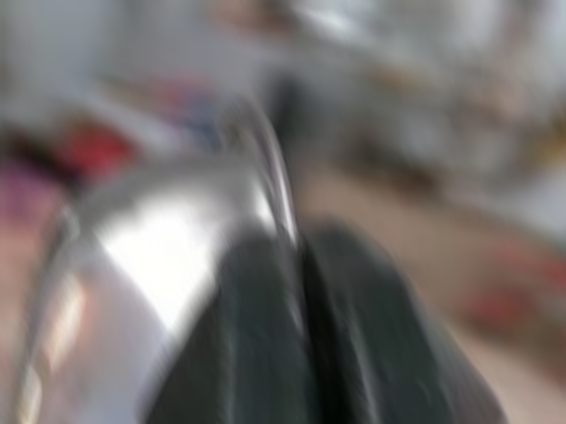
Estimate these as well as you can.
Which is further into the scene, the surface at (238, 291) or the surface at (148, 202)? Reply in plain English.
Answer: It's the surface at (148, 202).
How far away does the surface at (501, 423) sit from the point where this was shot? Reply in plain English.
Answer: The camera is 2.5 inches from the surface at (501, 423).
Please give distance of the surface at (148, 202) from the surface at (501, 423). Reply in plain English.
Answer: ~3.2 inches
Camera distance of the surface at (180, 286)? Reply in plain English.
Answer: 4.5 inches, roughly.
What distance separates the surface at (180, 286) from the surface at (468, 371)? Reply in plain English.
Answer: Best guess: 2.4 inches.
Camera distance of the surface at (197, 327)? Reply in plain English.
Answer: Estimated at 2.7 inches.
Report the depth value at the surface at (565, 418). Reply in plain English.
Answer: Looks like 37.5 inches.
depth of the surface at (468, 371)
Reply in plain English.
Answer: The surface at (468, 371) sits about 2.6 inches away.
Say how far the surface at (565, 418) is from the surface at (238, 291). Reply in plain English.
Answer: Estimated: 39.5 inches.
